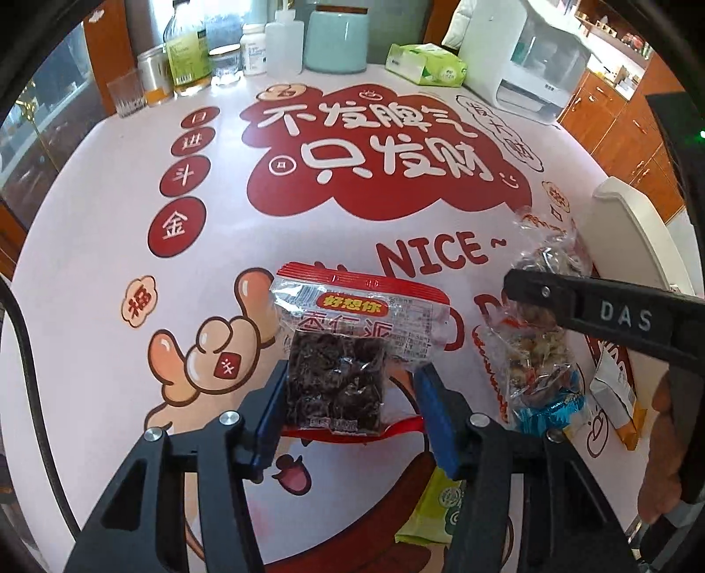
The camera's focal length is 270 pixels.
The distance separating the spot at (452, 295) and the printed tablecloth at (131, 211) is roughly 0.29 m.
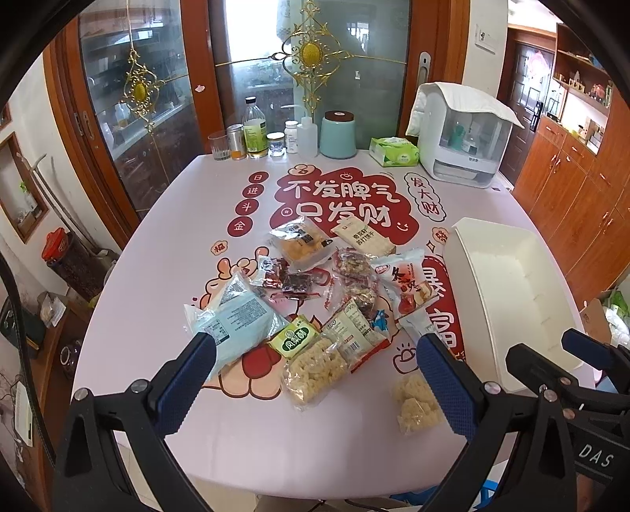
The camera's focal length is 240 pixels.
The distance separating the red jujube bag at (406, 284) and the rice crisp bar at (315, 370) is roughly 0.18 m.
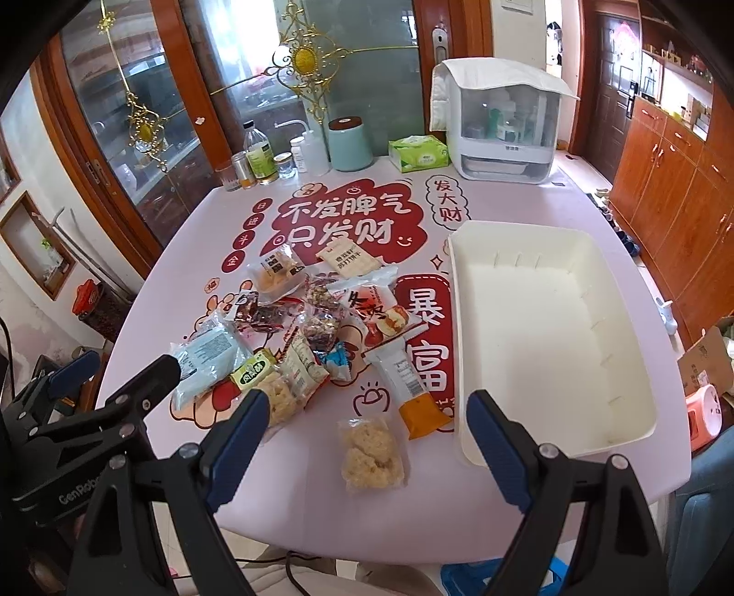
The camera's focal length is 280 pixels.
The distance separating the orange-ended tube pack at (411, 390) and the separate rice crisp packet at (373, 454) is roughly 0.09 m.
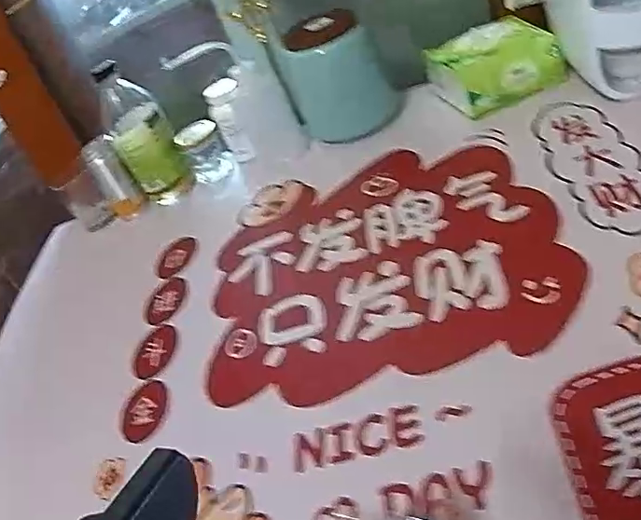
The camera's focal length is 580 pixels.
The distance separating the spot at (481, 175) and the spot at (315, 48) is roughly 0.23 m.
